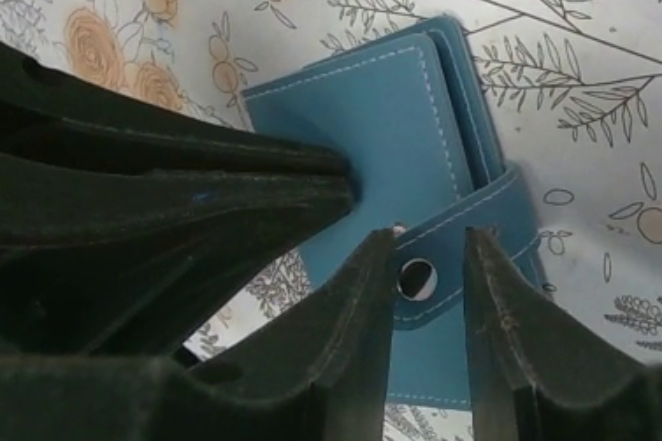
**Question:** lateral delta fingertips to the card holder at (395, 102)
**Answer:** 0.9 centimetres to the left.

**Question:** From the fingertips, how far forward (along the gripper axis) is the card holder?
1: 4.5 centimetres 2: 8.2 centimetres 3: 1.4 centimetres 4: 2.5 centimetres
**Answer:** 1

